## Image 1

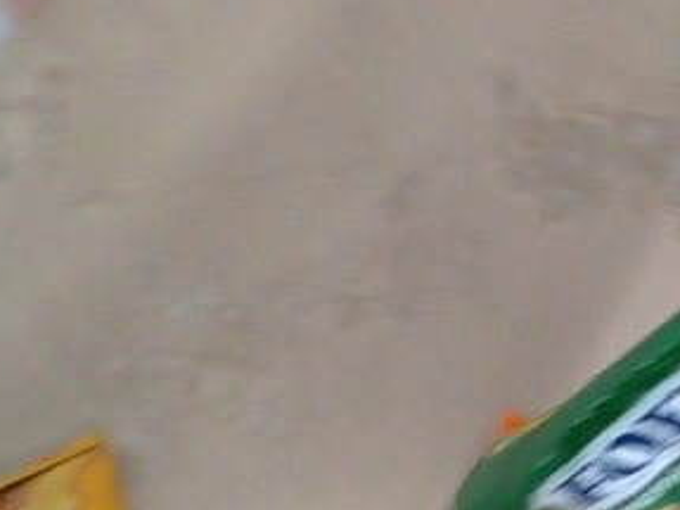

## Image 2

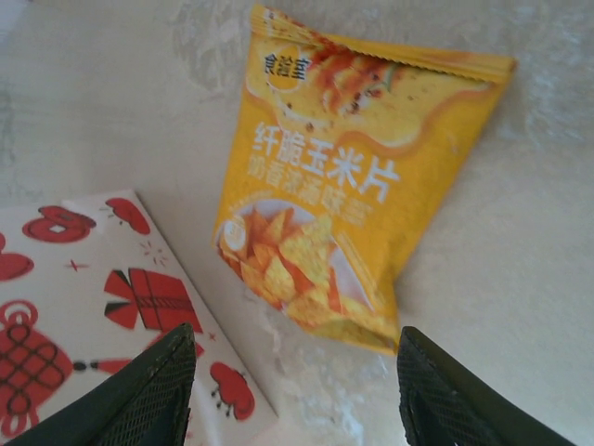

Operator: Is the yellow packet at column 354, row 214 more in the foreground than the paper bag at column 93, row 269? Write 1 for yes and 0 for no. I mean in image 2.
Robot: 1
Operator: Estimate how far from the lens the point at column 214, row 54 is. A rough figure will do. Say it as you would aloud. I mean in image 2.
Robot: nine inches
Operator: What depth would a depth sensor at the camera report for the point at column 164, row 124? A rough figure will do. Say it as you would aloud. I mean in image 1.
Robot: twenty-three inches
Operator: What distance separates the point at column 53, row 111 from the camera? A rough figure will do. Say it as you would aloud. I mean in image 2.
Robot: fifteen inches
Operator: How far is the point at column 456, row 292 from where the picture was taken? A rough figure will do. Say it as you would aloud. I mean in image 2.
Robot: six inches
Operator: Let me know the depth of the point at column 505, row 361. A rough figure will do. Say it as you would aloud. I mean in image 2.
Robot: six inches
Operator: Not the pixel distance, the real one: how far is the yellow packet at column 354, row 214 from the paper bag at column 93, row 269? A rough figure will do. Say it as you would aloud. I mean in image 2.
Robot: six inches
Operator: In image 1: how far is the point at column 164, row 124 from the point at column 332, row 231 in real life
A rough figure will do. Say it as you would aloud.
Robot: five inches
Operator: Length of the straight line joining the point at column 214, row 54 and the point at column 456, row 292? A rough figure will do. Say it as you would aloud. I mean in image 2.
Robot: eight inches
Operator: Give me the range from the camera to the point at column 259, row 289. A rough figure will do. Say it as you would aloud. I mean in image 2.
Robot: eight inches
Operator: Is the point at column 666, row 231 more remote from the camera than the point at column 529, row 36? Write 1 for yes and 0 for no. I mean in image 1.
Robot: 0
